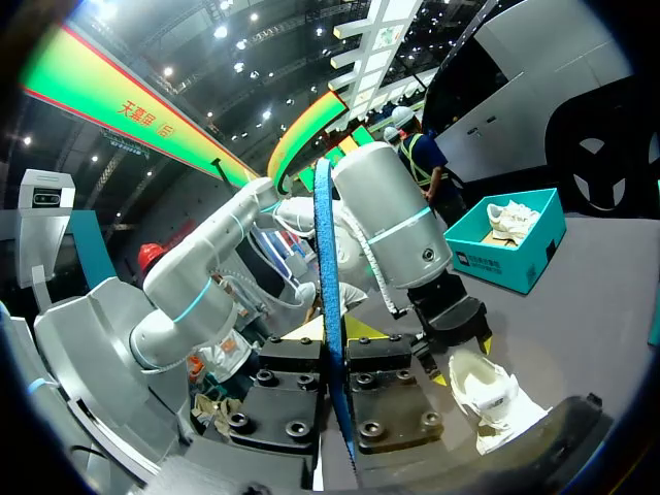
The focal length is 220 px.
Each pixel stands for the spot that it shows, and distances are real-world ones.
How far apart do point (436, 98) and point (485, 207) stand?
228.7cm

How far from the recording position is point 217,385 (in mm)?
1800

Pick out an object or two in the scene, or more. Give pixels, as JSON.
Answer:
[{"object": "insole", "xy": [330, 299]}, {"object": "sneaker", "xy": [490, 396]}]

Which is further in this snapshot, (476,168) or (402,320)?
(476,168)

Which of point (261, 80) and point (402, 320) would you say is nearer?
point (402, 320)

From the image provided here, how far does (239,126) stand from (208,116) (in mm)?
1235

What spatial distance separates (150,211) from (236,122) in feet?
15.126

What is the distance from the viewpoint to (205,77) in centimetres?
354.7

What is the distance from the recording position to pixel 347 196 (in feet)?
0.871

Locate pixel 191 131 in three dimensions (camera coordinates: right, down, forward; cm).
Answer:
(-394.7, -290.5, 453.1)

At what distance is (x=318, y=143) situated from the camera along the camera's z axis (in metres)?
7.265

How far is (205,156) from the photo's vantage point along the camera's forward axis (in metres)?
5.661

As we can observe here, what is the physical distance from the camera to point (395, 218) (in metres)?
0.244

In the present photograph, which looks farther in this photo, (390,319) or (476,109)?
(476,109)

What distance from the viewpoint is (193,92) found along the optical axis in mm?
3687

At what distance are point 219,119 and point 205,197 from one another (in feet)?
9.064

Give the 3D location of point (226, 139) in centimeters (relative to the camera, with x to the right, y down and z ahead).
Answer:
(-346.1, -310.7, 585.2)

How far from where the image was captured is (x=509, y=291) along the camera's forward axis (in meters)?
0.431
